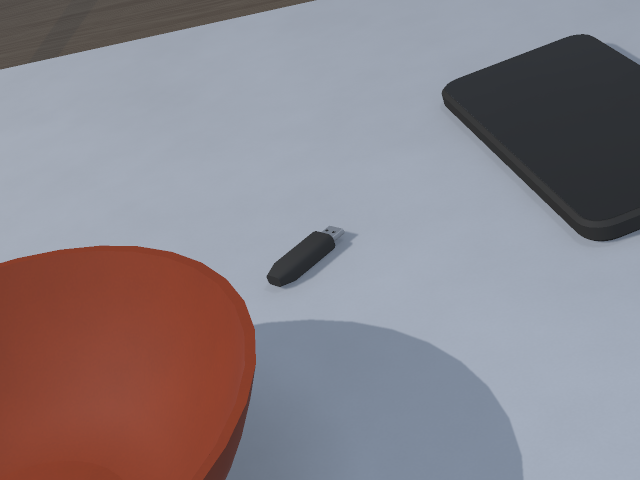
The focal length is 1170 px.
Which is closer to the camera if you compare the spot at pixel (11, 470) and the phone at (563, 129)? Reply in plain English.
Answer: That would be the spot at pixel (11, 470).
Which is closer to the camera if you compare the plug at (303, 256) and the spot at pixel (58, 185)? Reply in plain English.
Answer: That would be the plug at (303, 256).
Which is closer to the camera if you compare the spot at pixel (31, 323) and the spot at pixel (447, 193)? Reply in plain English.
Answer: That would be the spot at pixel (31, 323).
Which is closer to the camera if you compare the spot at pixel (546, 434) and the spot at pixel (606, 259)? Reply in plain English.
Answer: That would be the spot at pixel (546, 434).
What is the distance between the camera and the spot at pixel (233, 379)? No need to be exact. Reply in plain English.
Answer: Around 13 inches.
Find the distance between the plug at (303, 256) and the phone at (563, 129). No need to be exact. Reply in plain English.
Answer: They're about 4 inches apart.
